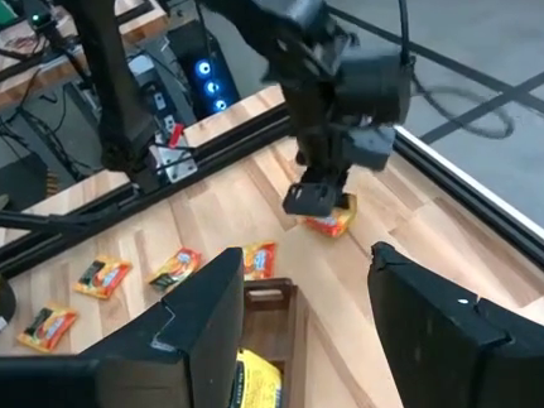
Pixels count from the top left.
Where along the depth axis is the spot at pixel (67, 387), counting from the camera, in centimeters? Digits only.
3.4
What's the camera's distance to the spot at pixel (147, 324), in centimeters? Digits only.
6.6
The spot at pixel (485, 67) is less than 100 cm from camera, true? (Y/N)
N.
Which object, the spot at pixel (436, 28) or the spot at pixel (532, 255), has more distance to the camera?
spot at pixel (436, 28)
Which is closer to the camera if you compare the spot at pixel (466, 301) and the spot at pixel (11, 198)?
spot at pixel (466, 301)
